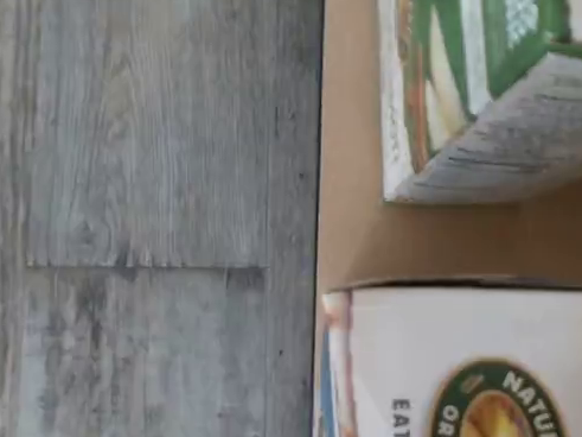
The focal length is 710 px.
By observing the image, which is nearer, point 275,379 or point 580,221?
point 580,221

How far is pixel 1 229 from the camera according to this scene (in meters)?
0.408

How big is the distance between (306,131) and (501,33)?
0.268 meters

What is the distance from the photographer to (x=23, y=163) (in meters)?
0.412

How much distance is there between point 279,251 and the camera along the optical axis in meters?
0.403

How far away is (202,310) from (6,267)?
110mm

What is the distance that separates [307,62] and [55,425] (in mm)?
245

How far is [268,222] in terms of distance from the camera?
0.405 m

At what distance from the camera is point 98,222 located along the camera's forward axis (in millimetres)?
407

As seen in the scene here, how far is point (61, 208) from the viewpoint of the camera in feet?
1.339

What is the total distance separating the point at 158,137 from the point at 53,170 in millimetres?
60

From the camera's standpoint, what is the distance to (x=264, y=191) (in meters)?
0.408

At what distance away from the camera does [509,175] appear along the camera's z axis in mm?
239

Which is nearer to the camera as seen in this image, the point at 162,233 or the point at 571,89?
the point at 571,89

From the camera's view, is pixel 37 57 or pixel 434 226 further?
pixel 37 57

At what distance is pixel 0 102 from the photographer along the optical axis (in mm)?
418

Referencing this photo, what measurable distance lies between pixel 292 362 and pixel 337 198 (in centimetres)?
11.4

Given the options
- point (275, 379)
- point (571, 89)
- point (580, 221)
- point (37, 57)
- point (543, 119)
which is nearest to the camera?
point (571, 89)

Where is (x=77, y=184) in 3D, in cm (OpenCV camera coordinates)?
(-11.9, -1.9, 41.0)

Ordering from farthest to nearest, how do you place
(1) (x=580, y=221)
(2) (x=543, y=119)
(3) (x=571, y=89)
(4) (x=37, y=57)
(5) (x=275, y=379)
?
1. (4) (x=37, y=57)
2. (5) (x=275, y=379)
3. (1) (x=580, y=221)
4. (2) (x=543, y=119)
5. (3) (x=571, y=89)

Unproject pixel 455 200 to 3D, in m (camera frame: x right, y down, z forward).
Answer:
(0.072, -0.008, 0.308)

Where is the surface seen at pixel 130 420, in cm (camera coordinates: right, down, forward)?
(-8.7, 11.0, 39.3)
